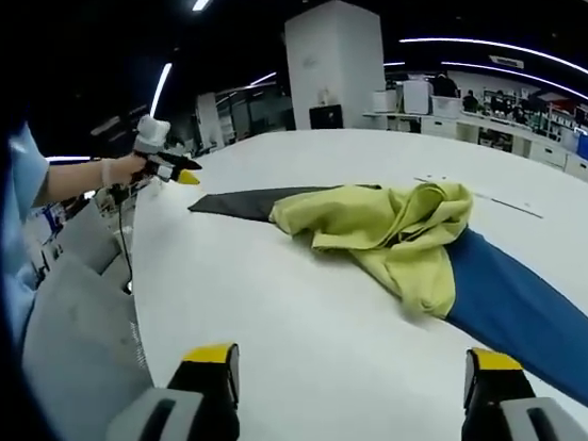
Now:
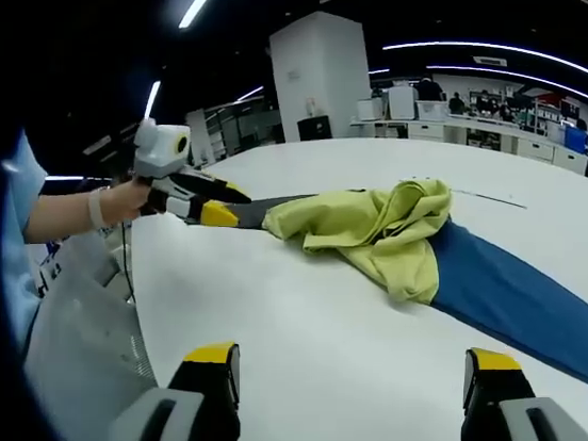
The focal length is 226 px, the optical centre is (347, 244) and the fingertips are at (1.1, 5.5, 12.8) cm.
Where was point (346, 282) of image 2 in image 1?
[357, 288]
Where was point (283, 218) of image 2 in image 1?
[292, 212]
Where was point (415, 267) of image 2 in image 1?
[432, 277]
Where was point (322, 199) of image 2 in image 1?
[335, 195]
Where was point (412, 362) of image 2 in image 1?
[424, 381]
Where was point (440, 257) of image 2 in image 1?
[457, 267]
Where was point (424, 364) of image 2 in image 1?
[436, 383]
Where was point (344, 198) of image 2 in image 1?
[359, 196]
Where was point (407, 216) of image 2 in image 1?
[425, 220]
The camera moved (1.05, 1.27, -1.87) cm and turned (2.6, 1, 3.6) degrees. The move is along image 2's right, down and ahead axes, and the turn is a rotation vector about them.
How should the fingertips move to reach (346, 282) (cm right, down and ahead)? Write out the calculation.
Match in image 1: (357, 288)
Lens distortion: small
With the camera's turn undone = (357, 288) rotated by (-2.6, -1, -3.6) degrees = (356, 298)
Disparity in y = 298 − 282 = 16 px
Pixels from centre = 298 − 244 = 54 px
Depth = (focal length × move down − pixels from centre × move ahead) ÷ disparity = (226 × 1.27 − 54 × (-1.87)) ÷ 16 = (287.02 − (-100.98)) ÷ 16 = 388 ÷ 16 = 24.2 cm
Right of the camera = (x − centre x) × depth ÷ focal length = (346 − 347) × 24.2 ÷ 226 = -0.1 cm
Down from the camera = (y − centre y) × depth ÷ focal length = (282 − 244) × 24.2 ÷ 226 = 4.1 cm
From the fingertips = (right, down, depth) − fingertips = (-0.1, 4.1, 24.2) − (1.1, 5.5, 12.8) = (-1.2, -1.4, 11.4) cm
If I closed now, would that point be between the fingertips? no
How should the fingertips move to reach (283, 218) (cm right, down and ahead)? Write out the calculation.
Match in image 1: (292, 212)
Lens distortion: small
With the camera's turn undone = (292, 212) rotated by (-2.6, -1, -3.6) degrees = (287, 226)
Disparity in y = 226 − 218 = 8 px, too small to triangulate
Depth by eye ≈ 30.9 cm
Right of the camera ≈ -9.0 cm
Down from the camera ≈ -3.6 cm
From the fingertips = (right, down, depth) − fingertips = (-9.0, -3.6, 30.9) − (1.1, 5.5, 12.8) = (-10.1, -9.1, 18.1) cm
If I closed now, would that point be between the fingertips? no
